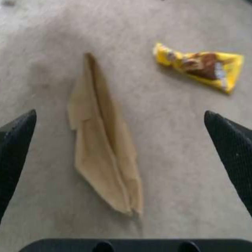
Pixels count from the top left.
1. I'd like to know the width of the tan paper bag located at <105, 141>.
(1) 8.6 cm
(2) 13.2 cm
1
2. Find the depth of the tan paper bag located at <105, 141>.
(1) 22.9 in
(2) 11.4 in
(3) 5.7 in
2
